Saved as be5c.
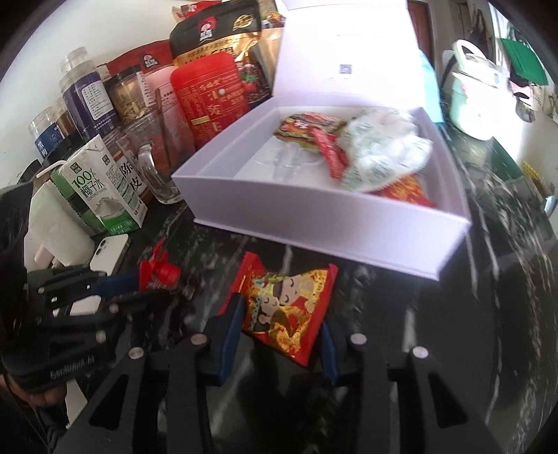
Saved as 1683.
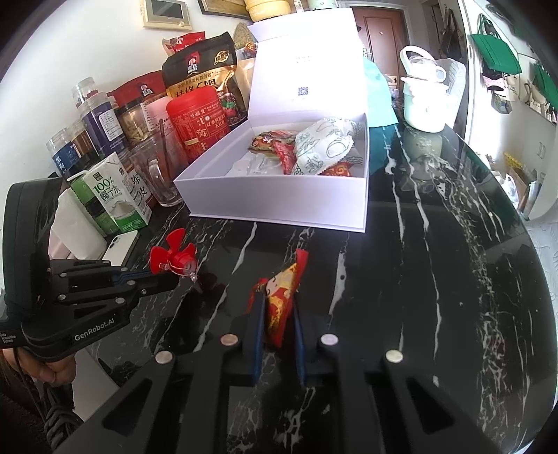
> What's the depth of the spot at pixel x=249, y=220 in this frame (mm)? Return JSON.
{"result_mm": 243}
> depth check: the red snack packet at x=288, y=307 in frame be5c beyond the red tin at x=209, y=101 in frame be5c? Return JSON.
{"result": false}
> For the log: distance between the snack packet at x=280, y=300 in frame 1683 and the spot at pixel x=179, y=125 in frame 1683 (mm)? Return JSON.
{"result_mm": 356}
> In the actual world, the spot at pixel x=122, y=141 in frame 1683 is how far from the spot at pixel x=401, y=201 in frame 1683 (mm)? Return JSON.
{"result_mm": 412}
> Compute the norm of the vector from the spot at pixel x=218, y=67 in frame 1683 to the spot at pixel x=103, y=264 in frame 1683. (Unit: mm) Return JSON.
{"result_mm": 418}
